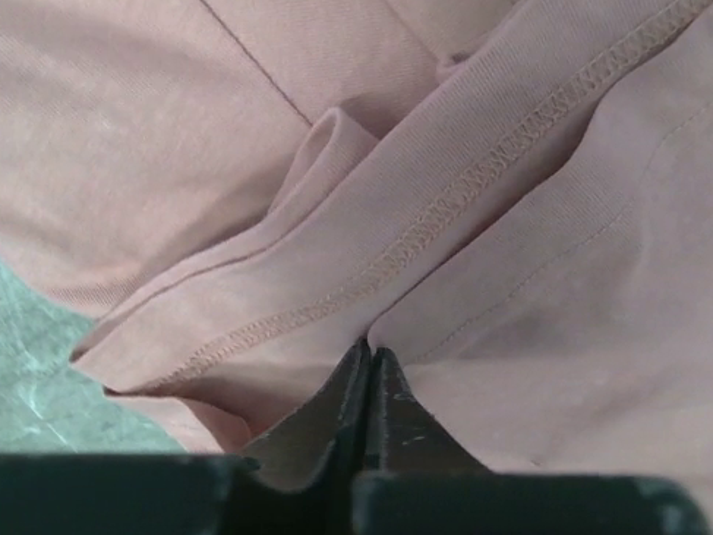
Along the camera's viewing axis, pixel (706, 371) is 6 inches out.
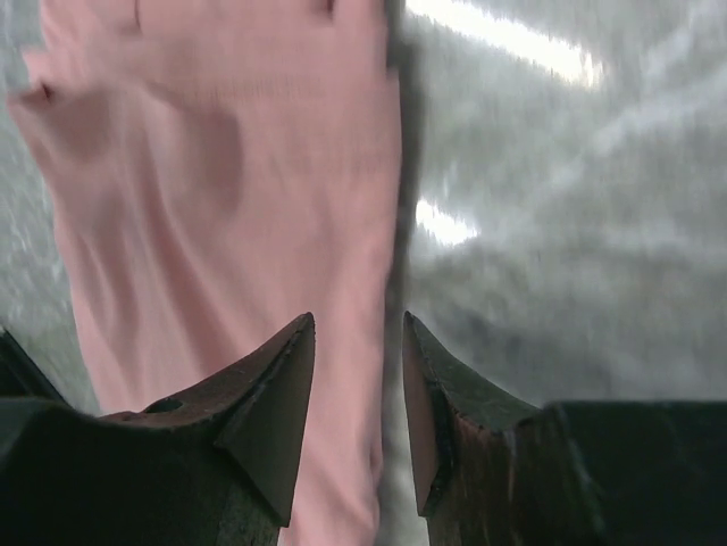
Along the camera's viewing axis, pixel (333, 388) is 7 inches out.
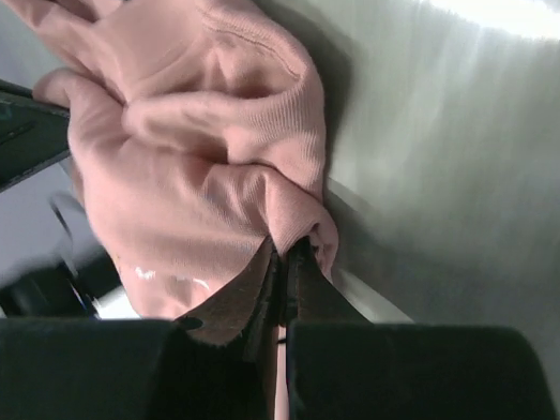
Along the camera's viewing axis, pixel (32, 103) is 9 inches out.
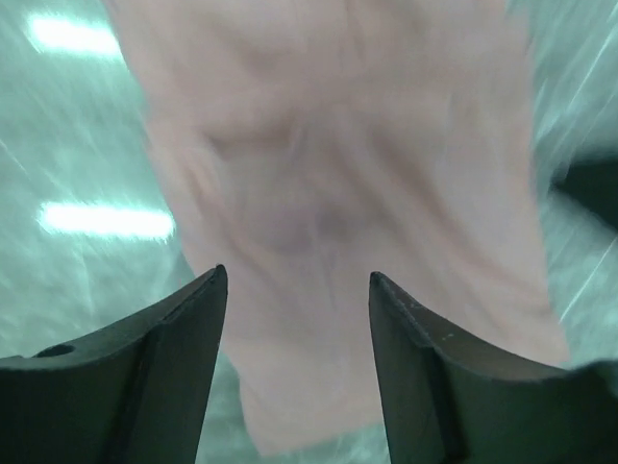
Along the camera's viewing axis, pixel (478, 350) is 3 inches out.
